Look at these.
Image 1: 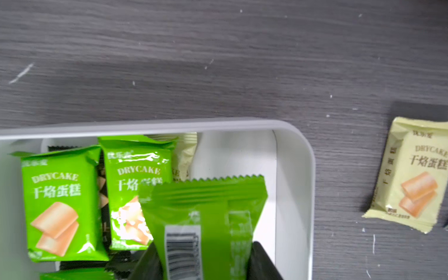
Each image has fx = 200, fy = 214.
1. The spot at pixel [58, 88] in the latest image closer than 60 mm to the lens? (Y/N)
N.
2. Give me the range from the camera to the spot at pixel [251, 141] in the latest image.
157 mm.
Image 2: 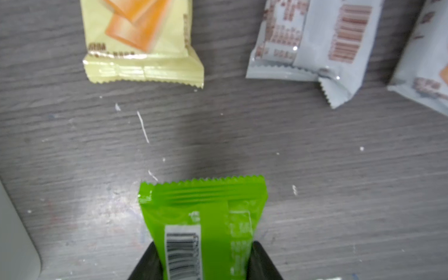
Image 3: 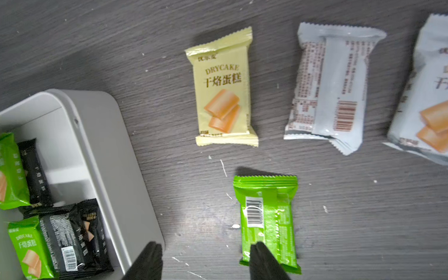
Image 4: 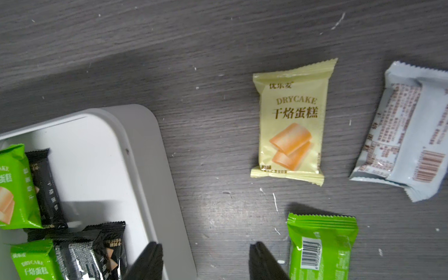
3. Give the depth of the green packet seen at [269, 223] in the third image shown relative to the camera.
176 mm.
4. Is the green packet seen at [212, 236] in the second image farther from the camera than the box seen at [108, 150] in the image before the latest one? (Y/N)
N.
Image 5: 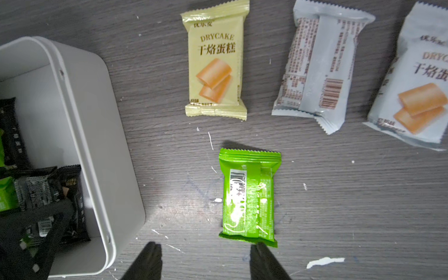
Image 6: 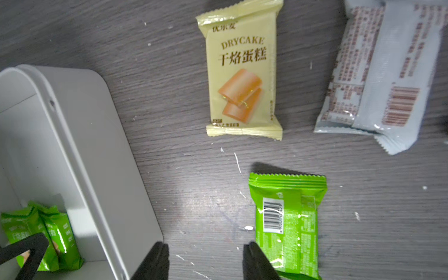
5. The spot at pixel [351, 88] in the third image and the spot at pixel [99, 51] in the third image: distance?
226 mm.
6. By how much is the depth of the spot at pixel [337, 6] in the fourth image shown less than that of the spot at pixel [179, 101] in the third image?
44 mm.
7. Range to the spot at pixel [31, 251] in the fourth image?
179 mm.
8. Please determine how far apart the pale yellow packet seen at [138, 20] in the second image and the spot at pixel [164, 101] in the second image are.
36 mm.
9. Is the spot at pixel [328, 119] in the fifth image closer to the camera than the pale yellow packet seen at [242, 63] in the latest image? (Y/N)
N.
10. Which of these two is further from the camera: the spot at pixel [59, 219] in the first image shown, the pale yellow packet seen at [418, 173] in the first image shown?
The pale yellow packet seen at [418, 173] in the first image shown.
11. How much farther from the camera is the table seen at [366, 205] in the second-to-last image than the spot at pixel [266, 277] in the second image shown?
111 mm.
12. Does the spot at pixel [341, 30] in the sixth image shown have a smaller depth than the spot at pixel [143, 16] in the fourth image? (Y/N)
Y.
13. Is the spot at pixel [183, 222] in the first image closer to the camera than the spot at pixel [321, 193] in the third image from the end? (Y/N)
Y.
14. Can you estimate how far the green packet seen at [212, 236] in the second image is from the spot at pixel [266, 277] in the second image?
23 mm.
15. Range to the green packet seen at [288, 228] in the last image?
153 mm.
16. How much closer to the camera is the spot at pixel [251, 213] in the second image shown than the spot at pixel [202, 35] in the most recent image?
73 mm.
